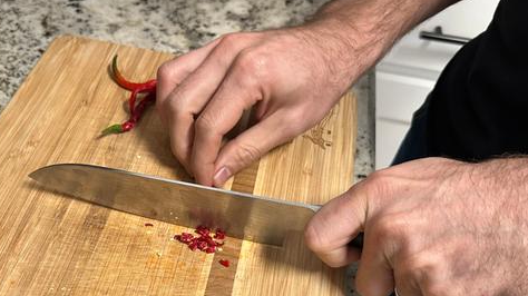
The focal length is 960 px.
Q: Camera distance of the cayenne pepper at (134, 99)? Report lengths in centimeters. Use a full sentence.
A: The distance from the camera to the cayenne pepper at (134, 99) is 76.6 centimeters.
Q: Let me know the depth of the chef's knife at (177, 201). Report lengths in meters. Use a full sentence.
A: The distance from the camera to the chef's knife at (177, 201) is 0.684 meters.
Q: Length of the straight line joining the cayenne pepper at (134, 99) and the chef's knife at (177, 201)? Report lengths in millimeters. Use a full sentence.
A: The 3D distance between the cayenne pepper at (134, 99) and the chef's knife at (177, 201) comes to 124 millimeters.
